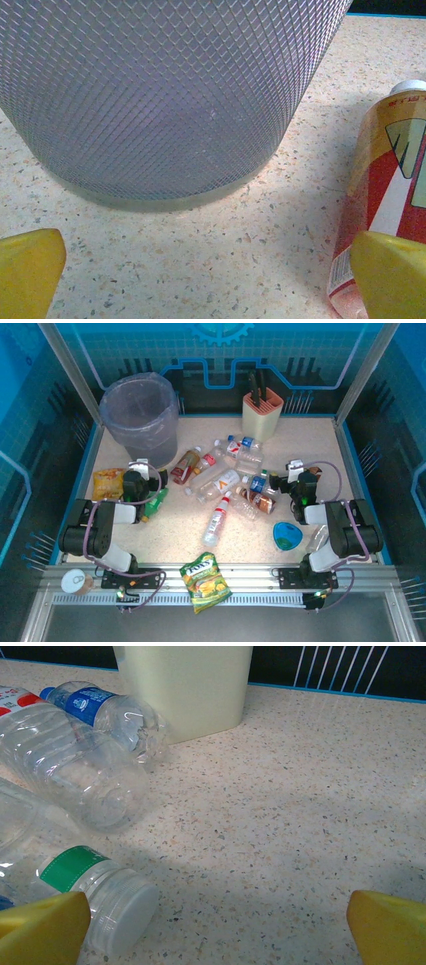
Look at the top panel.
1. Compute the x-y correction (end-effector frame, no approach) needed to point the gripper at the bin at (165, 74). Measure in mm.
15 millimeters left and 48 millimeters up.
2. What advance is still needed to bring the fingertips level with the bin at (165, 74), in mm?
Close to 32 millimeters.
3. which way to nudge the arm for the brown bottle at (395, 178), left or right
right
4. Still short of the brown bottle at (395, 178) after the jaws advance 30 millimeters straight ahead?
yes
